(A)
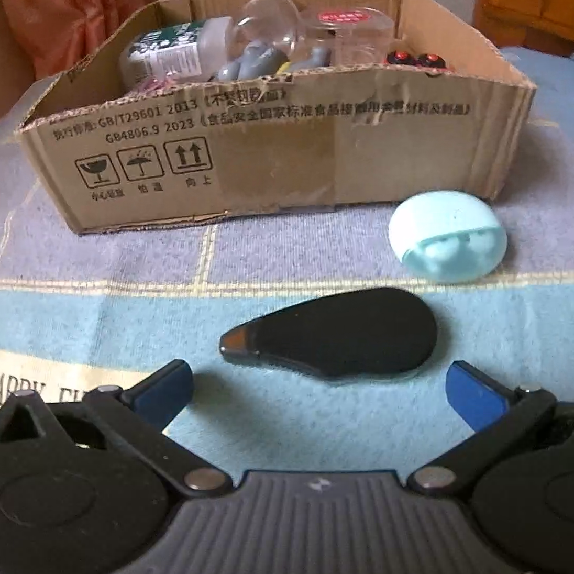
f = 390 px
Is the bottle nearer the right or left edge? left
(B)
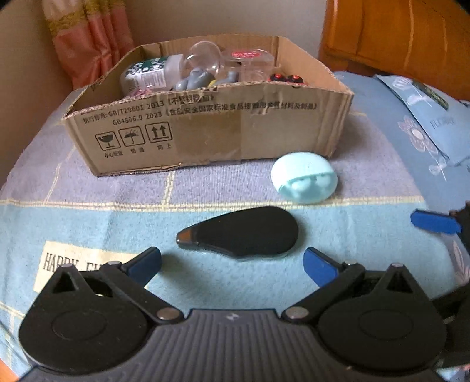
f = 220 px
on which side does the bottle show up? left
